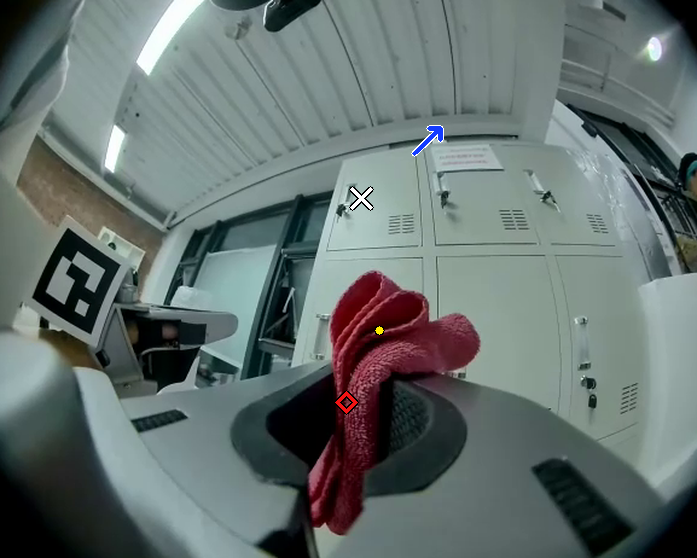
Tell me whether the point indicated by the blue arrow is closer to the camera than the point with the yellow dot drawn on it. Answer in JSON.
{"answer": false}
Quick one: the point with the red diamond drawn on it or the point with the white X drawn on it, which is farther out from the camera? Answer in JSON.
{"answer": "point with the white X drawn on it"}
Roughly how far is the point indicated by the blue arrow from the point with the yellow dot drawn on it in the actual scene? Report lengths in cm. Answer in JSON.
{"answer_cm": 170.8}
